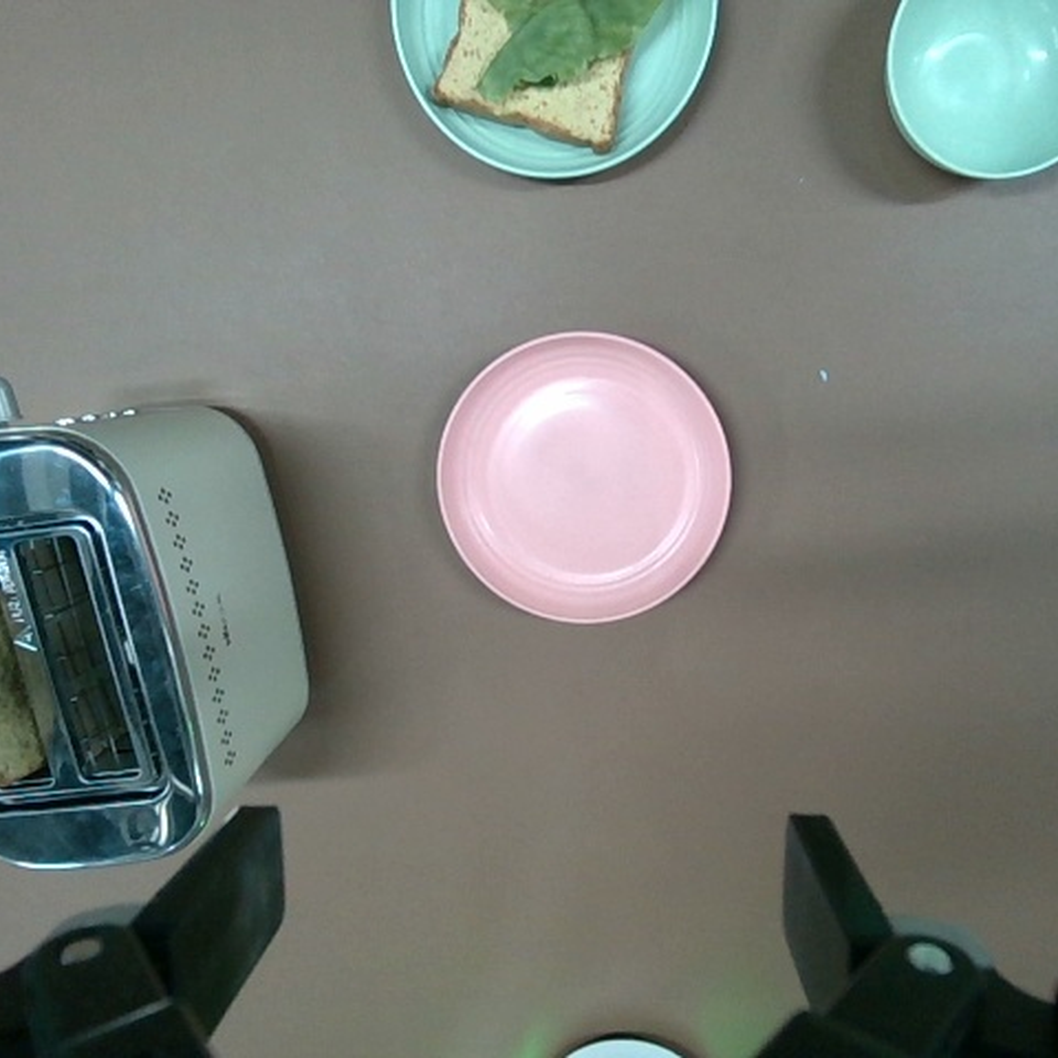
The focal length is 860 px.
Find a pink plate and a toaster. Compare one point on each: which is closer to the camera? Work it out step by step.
Pink plate: at (583, 477), depth ≈ 59.7 cm
Toaster: at (100, 629), depth ≈ 47.3 cm
Comparison: 47.3 < 59.7
Answer: toaster
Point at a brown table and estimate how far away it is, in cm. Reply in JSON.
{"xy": [935, 706], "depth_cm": 61.9}
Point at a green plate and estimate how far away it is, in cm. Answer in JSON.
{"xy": [653, 100], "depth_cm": 53.1}
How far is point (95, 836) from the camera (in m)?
0.49
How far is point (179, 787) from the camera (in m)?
0.48
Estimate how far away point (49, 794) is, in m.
0.48
